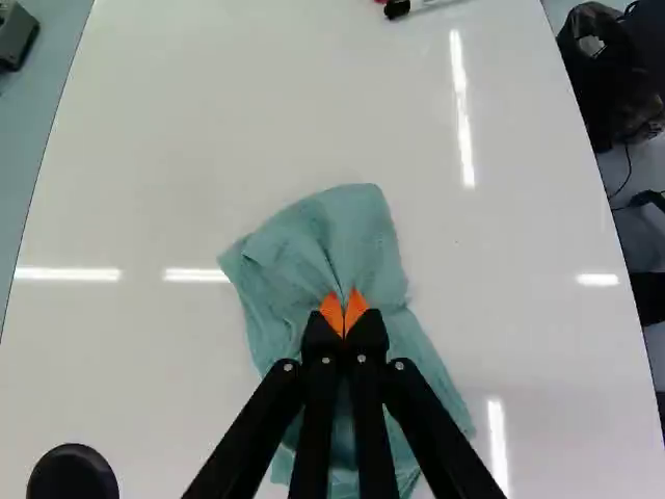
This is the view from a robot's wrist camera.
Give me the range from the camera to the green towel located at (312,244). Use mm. 202mm
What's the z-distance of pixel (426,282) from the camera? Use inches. 9.0in
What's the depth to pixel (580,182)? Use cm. 24.8cm
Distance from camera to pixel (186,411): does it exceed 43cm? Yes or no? no
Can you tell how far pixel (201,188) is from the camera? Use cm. 25.1cm
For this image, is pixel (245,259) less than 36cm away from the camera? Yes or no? yes
